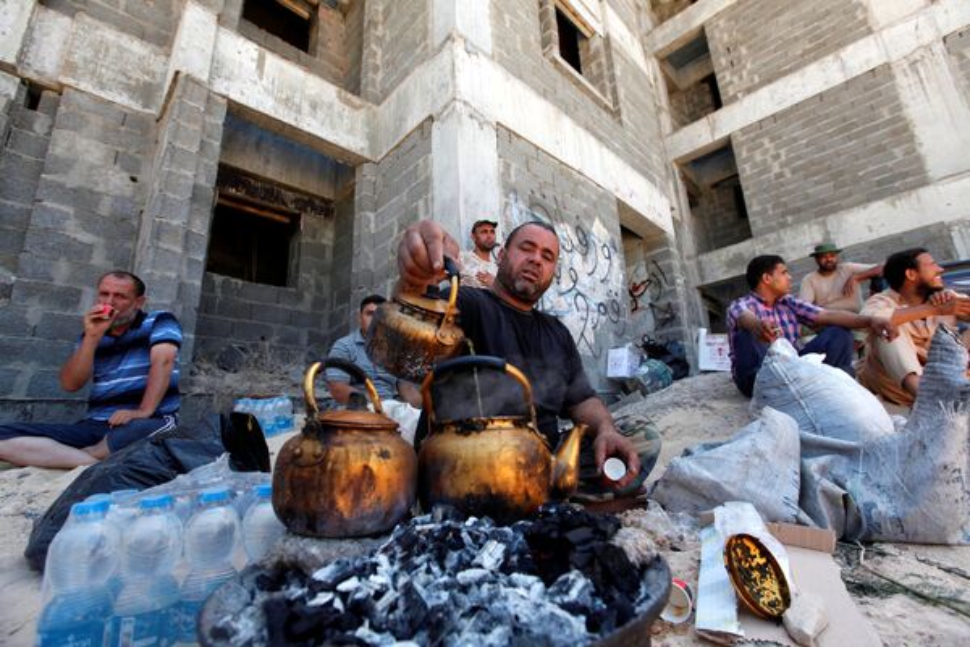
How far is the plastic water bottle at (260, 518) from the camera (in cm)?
137.5
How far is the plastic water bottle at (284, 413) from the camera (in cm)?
377.1
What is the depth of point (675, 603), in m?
1.182
